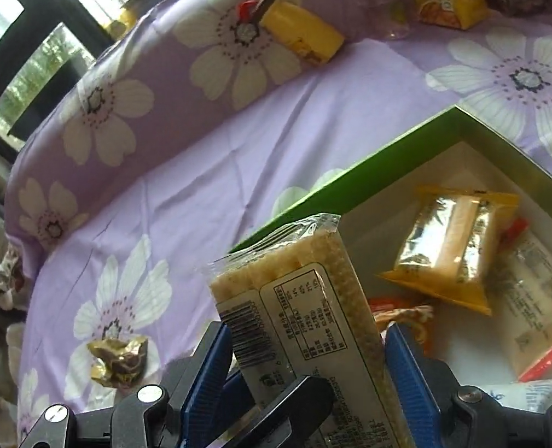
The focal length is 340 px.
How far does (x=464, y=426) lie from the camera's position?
2.44 inches

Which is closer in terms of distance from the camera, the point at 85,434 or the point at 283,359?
the point at 85,434

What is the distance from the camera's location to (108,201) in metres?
0.60

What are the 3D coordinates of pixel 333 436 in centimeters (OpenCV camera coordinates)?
(2.0, 8.1, 10.9)

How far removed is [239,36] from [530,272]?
0.53 meters

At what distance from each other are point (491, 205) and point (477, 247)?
3.6 cm

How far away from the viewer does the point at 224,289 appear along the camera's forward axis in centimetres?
13.3

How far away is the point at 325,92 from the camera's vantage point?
41.7 cm

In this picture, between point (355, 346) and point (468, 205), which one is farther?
point (468, 205)

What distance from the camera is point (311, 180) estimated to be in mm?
343

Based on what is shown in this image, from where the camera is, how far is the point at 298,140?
0.39 m

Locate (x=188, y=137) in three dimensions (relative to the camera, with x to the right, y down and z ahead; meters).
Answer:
(-0.150, -0.147, 0.550)

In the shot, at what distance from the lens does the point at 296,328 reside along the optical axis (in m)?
0.12

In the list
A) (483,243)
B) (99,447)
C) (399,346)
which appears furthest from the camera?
(483,243)

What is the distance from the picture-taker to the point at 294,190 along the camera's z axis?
0.34 metres

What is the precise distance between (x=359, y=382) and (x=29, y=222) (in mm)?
845

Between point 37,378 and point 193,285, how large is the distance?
396mm

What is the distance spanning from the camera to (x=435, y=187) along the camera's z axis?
233 mm

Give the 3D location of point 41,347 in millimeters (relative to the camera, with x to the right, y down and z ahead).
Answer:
(-429, 212, 471)

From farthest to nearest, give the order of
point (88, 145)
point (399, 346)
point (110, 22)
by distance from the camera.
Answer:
point (110, 22)
point (88, 145)
point (399, 346)

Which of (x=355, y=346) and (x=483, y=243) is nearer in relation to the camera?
(x=355, y=346)

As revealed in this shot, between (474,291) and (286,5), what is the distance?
1.544 feet

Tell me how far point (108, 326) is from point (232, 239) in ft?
0.73
